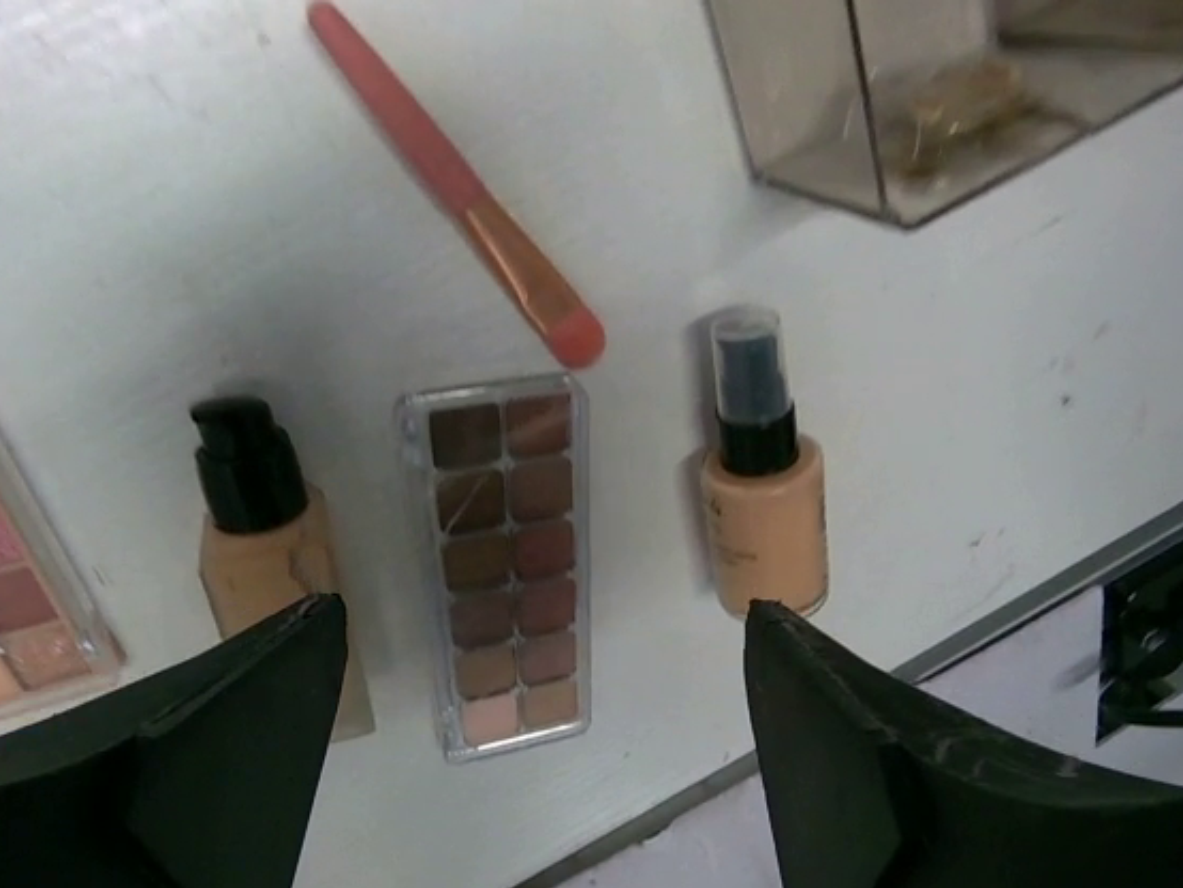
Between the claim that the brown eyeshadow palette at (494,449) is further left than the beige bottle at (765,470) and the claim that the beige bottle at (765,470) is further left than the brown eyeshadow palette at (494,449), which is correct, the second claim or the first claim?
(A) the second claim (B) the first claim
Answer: (B)
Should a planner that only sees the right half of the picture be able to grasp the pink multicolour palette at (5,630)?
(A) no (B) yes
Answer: (A)
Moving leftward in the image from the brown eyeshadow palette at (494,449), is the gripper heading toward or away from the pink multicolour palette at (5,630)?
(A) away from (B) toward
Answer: (B)
